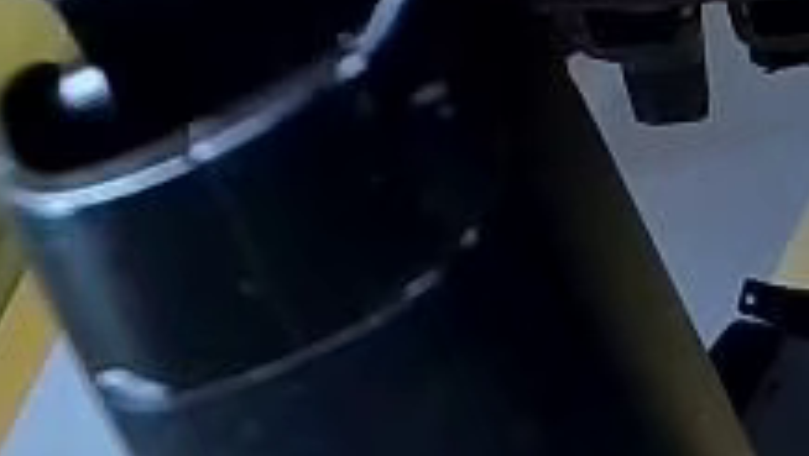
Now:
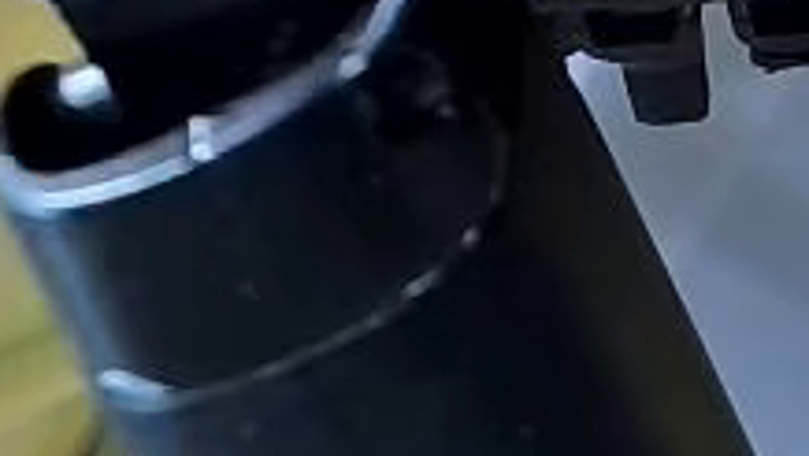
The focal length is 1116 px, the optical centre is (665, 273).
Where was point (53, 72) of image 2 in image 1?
on the gripper
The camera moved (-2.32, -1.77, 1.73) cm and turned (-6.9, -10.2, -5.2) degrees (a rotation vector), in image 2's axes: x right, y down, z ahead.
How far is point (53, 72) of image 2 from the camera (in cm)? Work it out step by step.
Match in image 1: it moves with the camera, so can't triangulate
Estimated depth: about 5.6 cm
